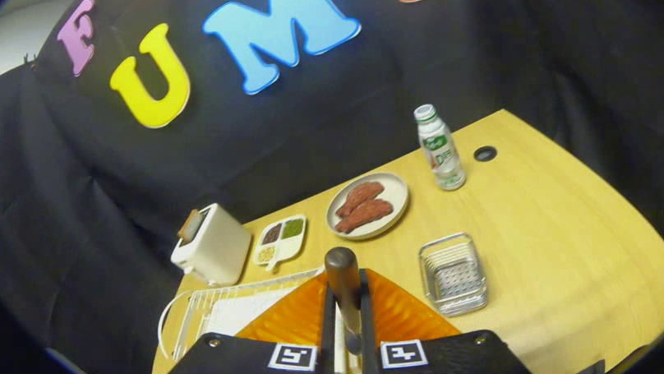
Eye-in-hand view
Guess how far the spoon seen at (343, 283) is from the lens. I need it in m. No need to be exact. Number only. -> 0.11
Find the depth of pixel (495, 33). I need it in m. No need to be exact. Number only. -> 0.51
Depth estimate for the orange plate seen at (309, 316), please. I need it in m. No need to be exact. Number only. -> 0.10
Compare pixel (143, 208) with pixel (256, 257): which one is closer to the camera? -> pixel (256, 257)
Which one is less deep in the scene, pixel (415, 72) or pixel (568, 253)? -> pixel (568, 253)
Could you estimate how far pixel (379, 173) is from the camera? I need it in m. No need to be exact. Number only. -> 0.62
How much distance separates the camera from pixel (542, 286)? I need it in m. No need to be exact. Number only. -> 0.25
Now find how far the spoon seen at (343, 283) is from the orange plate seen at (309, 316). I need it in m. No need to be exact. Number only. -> 0.02
